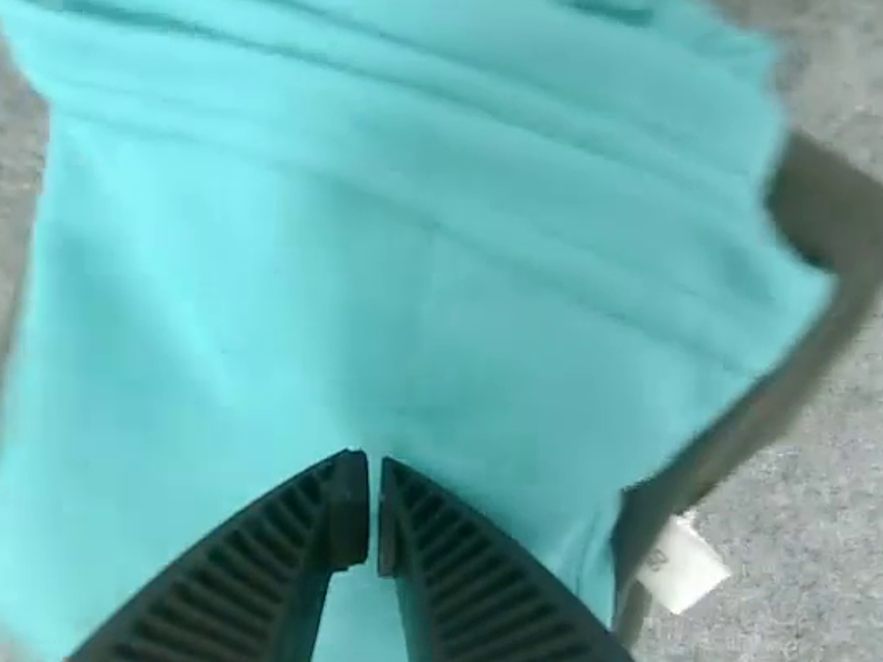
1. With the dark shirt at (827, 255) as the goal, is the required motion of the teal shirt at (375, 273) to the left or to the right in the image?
right
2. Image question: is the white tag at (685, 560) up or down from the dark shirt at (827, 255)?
down
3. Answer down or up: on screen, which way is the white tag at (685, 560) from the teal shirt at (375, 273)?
down
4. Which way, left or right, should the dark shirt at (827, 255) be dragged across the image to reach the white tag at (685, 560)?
left
